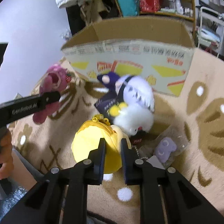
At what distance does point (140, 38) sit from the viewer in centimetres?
22.4

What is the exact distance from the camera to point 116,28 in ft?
0.723

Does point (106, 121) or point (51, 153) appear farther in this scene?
point (51, 153)

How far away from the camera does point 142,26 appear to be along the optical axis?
18.8 centimetres

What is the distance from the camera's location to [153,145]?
15.6 cm

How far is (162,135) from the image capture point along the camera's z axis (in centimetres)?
15.9

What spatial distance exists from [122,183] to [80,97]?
21.1 cm

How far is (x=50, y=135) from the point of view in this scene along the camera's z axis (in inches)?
9.20

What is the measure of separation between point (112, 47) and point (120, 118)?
0.106 meters

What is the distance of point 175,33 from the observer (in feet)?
0.539

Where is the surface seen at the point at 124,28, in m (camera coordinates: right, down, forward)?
(0.032, -0.218, 0.212)

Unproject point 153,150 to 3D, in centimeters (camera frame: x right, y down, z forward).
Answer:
(6.6, 6.1, 15.2)

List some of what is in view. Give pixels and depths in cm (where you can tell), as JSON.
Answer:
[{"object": "purple-hatted doll", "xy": [130, 90], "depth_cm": 14.2}, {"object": "yellow plush pouch", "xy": [92, 141], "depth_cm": 11.9}, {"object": "white fluffy toy", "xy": [133, 118], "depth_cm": 14.3}, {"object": "clear bag", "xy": [164, 149]}]

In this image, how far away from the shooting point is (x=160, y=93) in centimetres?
19.4

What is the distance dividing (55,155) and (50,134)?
0.059m

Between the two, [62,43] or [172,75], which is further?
[62,43]

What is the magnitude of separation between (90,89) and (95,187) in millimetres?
218

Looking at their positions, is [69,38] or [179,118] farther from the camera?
[69,38]
